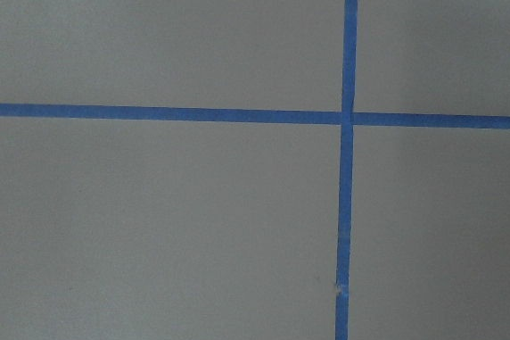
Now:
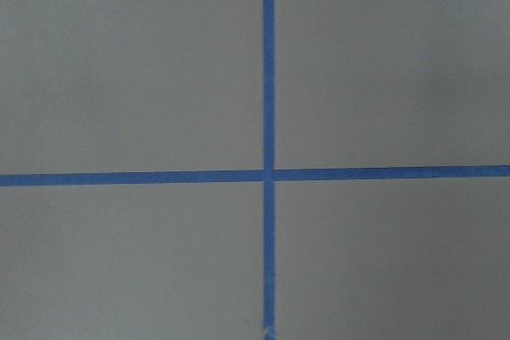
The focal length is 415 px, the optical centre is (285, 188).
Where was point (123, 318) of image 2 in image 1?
[181, 268]
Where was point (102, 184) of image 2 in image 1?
[165, 119]
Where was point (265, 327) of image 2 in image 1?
[338, 285]
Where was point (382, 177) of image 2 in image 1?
[471, 125]
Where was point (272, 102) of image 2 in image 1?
[355, 37]
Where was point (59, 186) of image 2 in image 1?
[118, 120]
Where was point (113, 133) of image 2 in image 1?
[181, 64]
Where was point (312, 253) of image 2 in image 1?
[390, 206]
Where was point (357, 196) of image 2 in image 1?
[442, 145]
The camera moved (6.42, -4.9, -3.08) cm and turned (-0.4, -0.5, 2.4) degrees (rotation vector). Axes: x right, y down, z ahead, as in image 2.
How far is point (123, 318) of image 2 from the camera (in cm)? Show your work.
In image 1: (181, 268)
Lens distortion: small
Corrected for the turn = (181, 268) rotated by (0.4, 0.5, -2.4) degrees = (188, 269)
Shift in x = 188 - 123 = 65 px
Pixels from centre = 188 - 285 = -97 px
Depth = (focal length × move right - pixels from centre × move ahead) / shift = (415 × 6.42 - (-97) × (-3.08)) / 65 = (2664.3 - 298.76) / 65 = 2365.54 / 65 = 36.4 cm
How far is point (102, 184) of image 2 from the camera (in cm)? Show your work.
In image 1: (165, 119)
Lens distortion: small
Corrected for the turn = (165, 119) rotated by (0.4, 0.5, -2.4) degrees = (166, 121)
Shift in x = 166 - 102 = 64 px
Pixels from centre = 166 - 285 = -119 px
Depth = (focal length × move right - pixels from centre × move ahead) / shift = (415 × 6.42 - (-119) × (-3.08)) / 64 = (2664.3 - 366.52) / 64 = 2297.78 / 64 = 35.9 cm
